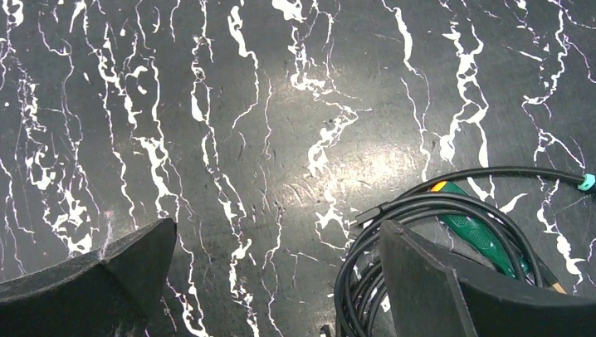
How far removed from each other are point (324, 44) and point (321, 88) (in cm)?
4.1

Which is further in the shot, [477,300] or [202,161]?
[202,161]

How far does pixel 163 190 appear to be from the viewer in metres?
0.34

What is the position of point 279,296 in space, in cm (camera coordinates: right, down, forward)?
(-1.6, 11.0, 30.3)

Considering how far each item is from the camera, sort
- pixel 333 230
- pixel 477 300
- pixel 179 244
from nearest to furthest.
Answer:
pixel 477 300 → pixel 333 230 → pixel 179 244

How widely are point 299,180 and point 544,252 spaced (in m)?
0.20

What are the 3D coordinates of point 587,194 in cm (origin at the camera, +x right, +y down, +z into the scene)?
(21.7, 2.0, 26.9)

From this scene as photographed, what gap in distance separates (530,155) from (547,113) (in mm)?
36

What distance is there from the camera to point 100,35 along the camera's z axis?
1.233 ft

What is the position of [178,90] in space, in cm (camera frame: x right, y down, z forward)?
(-11.6, -7.5, 34.9)

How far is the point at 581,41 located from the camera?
0.936ft

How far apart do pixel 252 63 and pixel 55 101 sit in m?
0.22

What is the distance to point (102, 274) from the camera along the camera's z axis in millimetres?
91

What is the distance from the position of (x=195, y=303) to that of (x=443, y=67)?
0.971 ft

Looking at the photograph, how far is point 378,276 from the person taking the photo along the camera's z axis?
28.6 centimetres

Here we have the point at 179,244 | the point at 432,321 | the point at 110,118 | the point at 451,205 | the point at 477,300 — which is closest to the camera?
the point at 477,300

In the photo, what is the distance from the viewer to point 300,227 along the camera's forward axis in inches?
12.11

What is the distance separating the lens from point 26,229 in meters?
0.36

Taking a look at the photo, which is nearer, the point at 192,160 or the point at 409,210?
the point at 409,210

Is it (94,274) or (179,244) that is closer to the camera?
(94,274)

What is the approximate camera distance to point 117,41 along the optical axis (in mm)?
371

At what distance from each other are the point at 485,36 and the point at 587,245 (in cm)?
18.0

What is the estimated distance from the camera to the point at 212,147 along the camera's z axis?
13.15 inches
